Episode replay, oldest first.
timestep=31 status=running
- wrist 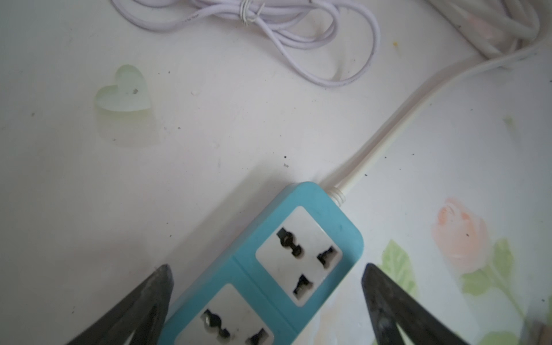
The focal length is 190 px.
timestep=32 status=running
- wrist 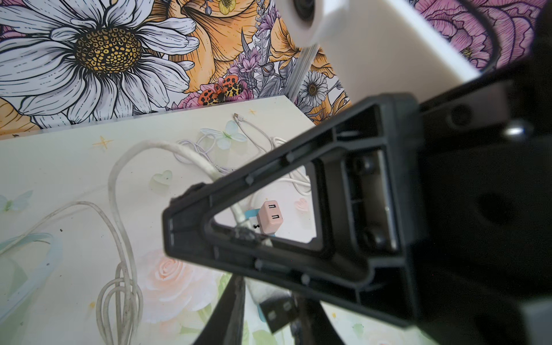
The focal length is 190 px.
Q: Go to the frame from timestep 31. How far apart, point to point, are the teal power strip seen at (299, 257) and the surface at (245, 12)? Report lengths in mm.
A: approximately 154 mm
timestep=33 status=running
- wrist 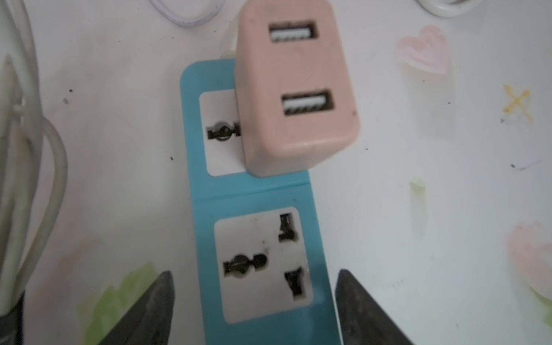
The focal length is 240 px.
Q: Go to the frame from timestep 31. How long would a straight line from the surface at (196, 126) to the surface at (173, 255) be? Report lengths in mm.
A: approximately 80 mm
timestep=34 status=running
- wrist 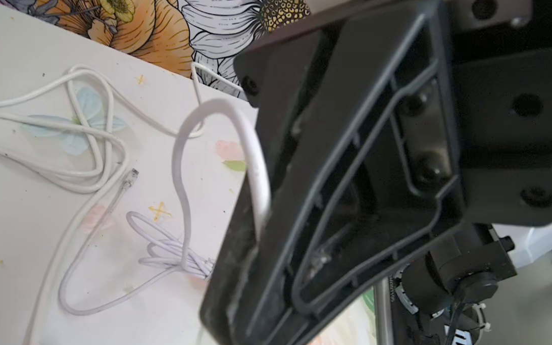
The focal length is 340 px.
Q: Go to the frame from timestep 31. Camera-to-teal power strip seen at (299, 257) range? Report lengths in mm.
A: approximately 103 mm
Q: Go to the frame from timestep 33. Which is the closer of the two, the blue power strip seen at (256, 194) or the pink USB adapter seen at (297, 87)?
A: the pink USB adapter
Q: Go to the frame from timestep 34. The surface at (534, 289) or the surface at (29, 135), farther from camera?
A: the surface at (534, 289)
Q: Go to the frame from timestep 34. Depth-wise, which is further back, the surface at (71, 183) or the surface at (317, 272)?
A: the surface at (71, 183)
